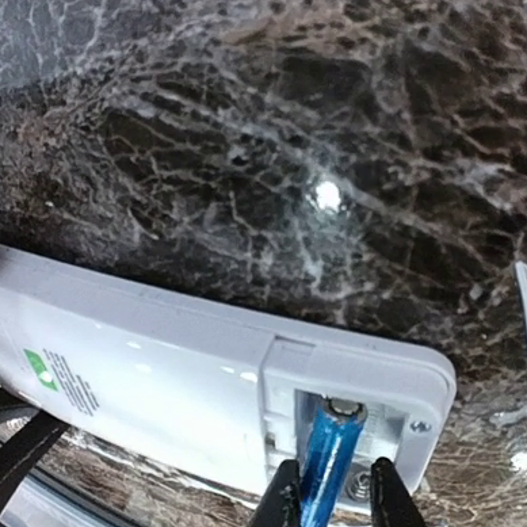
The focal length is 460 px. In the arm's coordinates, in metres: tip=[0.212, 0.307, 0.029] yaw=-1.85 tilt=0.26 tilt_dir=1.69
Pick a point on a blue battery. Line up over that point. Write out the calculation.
Blue battery: pixel (339, 420)
Spot straight below the gripper: (351, 423)
Gap right in the picture ~ 0.001 m
Gap up in the picture ~ 0.022 m
Picture right, in the arm's axes = (cos(yaw), sin(yaw)) = (cos(-1.85), sin(-1.85)) = (-0.276, -0.961)
Picture up, in the arm's axes = (-sin(yaw), cos(yaw)) = (0.961, -0.276)
Move = gap right * picture right + gap up * picture up = 0.001 * (-0.276, -0.961) + 0.022 * (0.961, -0.276) = (0.021, -0.007) m
Goal = tip + move = (0.212, 0.307) + (0.021, -0.007) = (0.233, 0.300) m
Distance to move = sqrt(0.021**2 + (-0.007)**2) = 0.022 m
Lined up before moving (within 0.02 m)? 0.022 >= 0.02, so no
